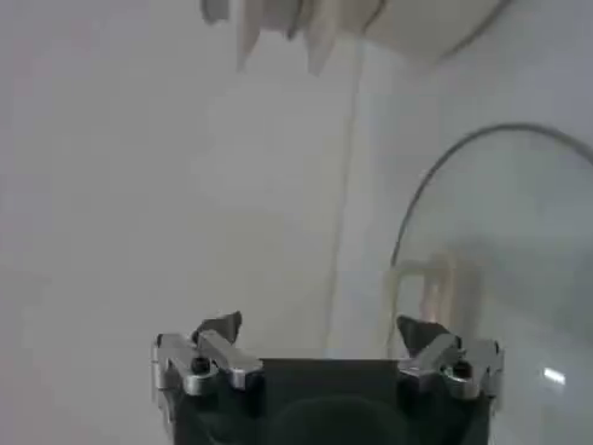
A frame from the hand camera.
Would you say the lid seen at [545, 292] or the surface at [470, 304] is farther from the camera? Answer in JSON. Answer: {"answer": "surface at [470, 304]"}
